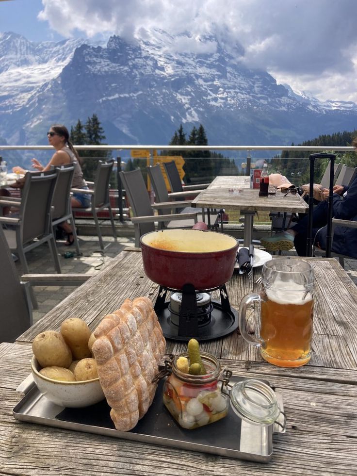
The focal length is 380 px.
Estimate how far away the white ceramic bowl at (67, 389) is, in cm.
69.3
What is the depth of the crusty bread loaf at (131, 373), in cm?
66.8
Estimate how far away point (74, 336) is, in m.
0.794
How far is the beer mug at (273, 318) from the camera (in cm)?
90.4
